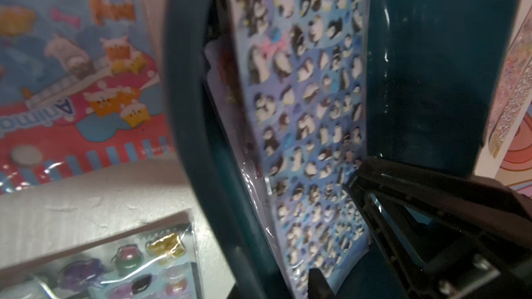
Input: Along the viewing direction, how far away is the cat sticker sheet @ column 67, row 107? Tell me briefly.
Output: Approximately 7.7 cm.
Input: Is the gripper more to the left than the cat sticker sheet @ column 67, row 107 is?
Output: No.
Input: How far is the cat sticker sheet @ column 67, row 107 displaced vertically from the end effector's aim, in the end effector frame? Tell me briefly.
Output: The cat sticker sheet @ column 67, row 107 is 6.9 cm up.
